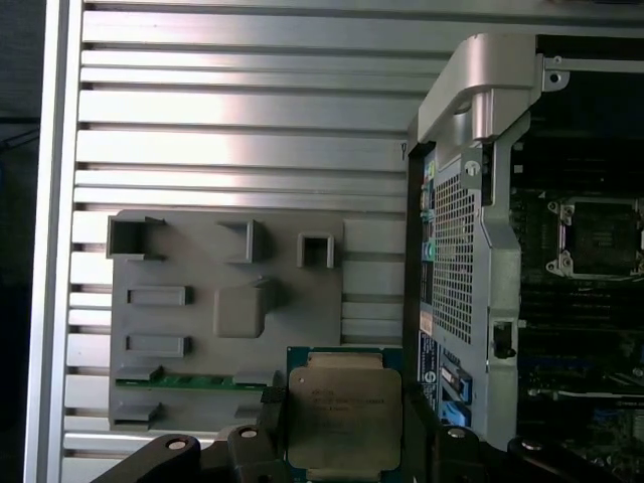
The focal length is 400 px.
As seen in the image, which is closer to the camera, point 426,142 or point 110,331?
point 426,142

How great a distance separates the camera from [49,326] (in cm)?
38.9

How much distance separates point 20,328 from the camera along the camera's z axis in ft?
3.946

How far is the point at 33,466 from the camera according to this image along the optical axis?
382 mm

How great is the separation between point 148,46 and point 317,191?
0.729ft

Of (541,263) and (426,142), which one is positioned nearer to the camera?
(426,142)

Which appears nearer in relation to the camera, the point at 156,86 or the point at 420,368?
the point at 420,368

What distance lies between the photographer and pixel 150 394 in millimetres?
376

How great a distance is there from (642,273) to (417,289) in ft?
0.673

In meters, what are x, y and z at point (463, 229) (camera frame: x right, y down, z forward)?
(0.094, -0.010, 0.261)

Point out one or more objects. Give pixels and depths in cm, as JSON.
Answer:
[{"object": "cpu", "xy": [344, 415], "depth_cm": 15.0}]

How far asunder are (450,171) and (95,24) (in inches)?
14.74

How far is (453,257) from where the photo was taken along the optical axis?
0.922 ft

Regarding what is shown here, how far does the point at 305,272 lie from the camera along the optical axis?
0.379 metres

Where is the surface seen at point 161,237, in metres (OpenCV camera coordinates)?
(-0.152, -0.007, 0.381)

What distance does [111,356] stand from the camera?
378 millimetres

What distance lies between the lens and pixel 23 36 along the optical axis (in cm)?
127.3

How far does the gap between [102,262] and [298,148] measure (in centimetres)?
22.1
